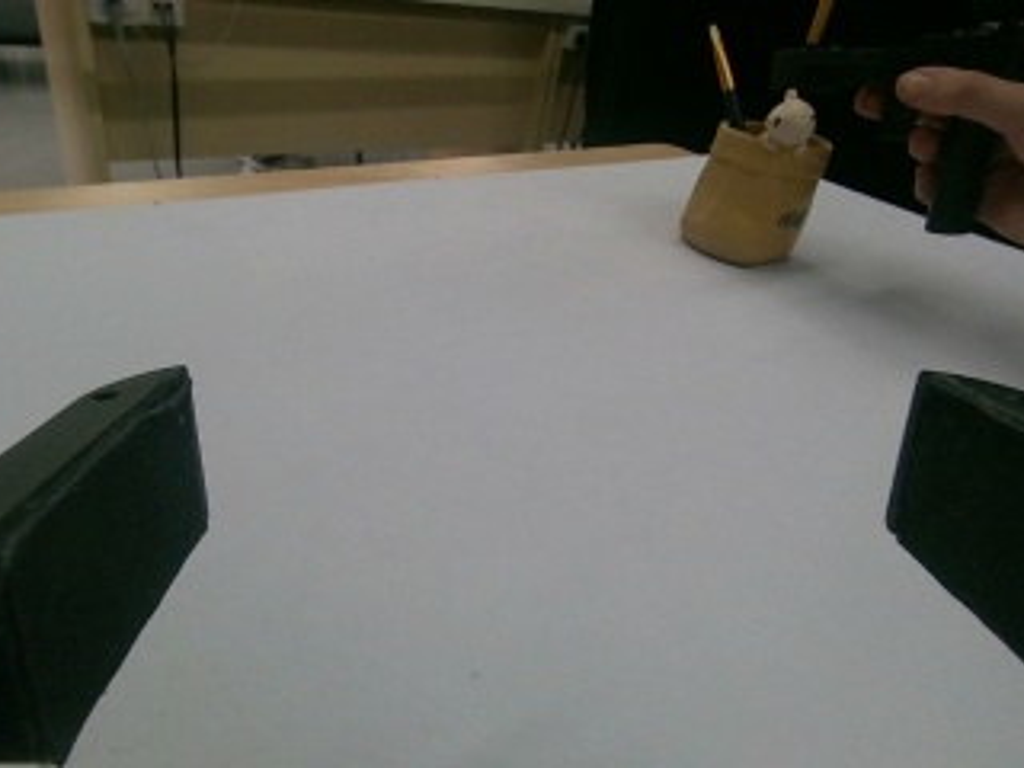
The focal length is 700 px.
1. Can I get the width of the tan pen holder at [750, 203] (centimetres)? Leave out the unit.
7.3
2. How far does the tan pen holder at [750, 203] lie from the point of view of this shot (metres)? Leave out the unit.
0.433
